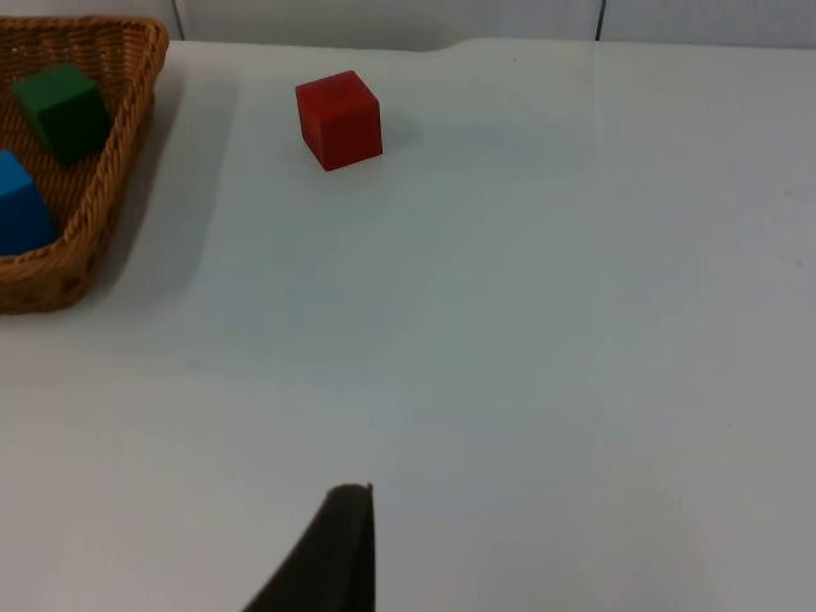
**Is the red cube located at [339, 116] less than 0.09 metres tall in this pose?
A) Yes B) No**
A

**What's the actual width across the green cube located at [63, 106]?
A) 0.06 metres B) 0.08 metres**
A

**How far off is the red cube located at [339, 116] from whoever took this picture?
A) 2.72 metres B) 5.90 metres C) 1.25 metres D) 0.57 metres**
D

